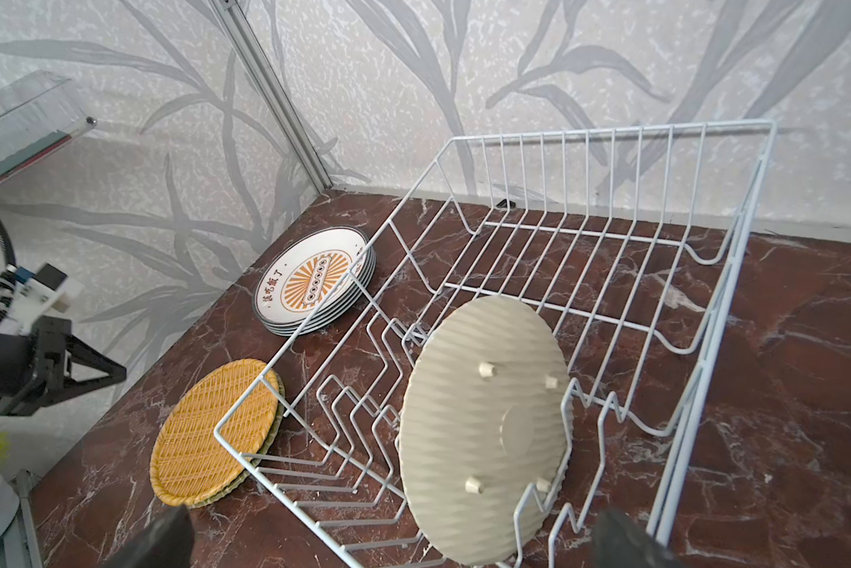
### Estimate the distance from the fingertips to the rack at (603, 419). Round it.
approximately 0.30 m

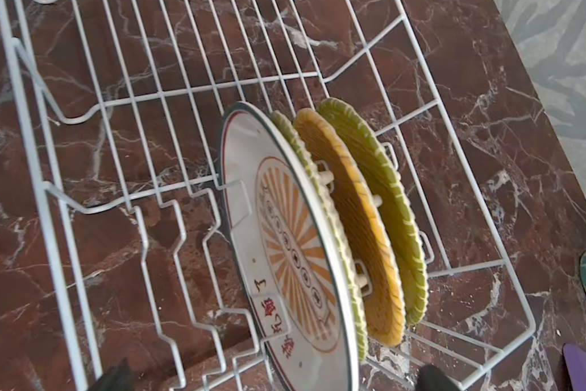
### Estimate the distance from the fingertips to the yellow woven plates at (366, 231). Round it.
approximately 0.14 m

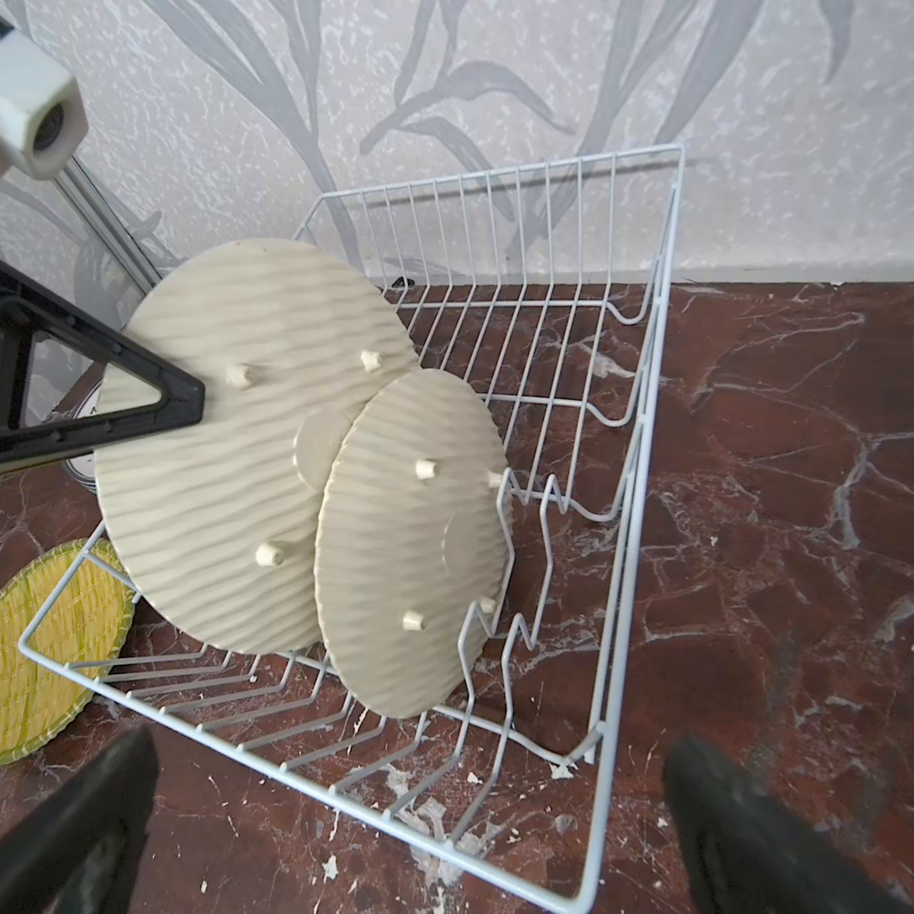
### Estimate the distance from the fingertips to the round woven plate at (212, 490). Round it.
approximately 0.14 m

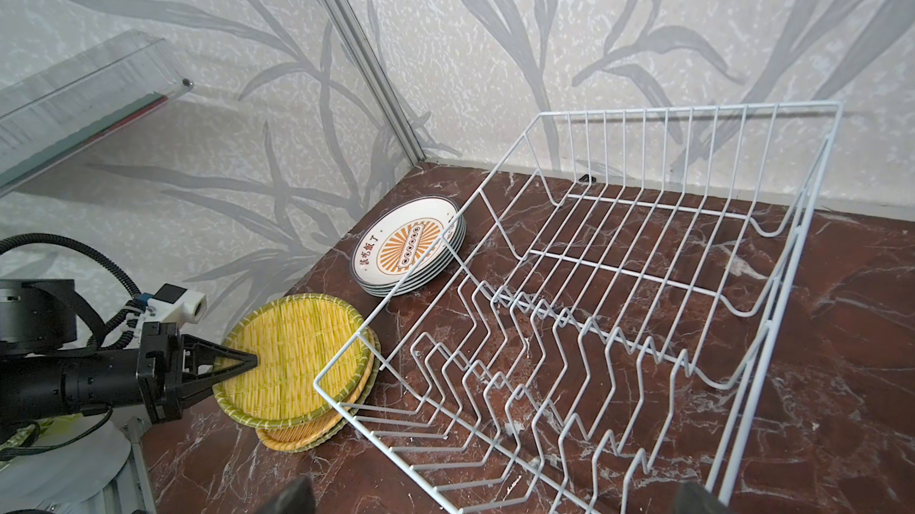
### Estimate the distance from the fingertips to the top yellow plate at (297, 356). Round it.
approximately 0.44 m

